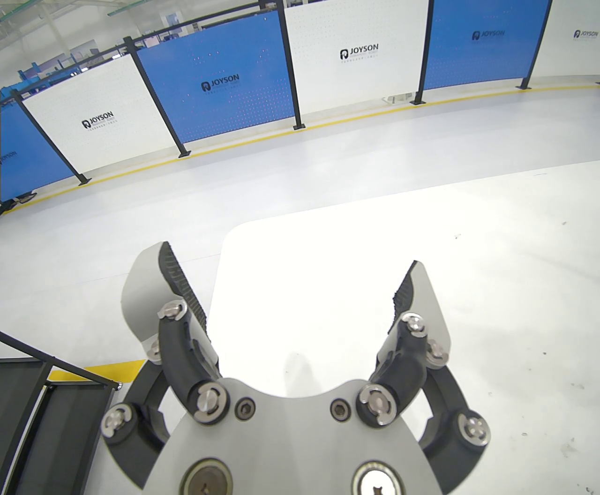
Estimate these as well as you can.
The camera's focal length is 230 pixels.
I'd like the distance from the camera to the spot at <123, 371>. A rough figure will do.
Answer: Close to 1.0 metres.
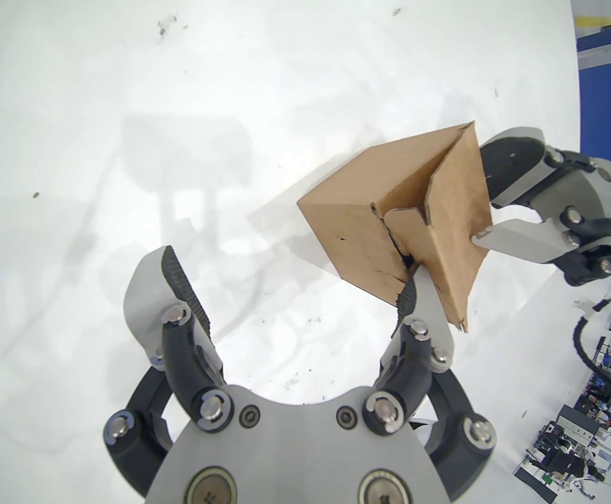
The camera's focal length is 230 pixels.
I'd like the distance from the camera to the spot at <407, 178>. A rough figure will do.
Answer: Close to 0.1 metres.
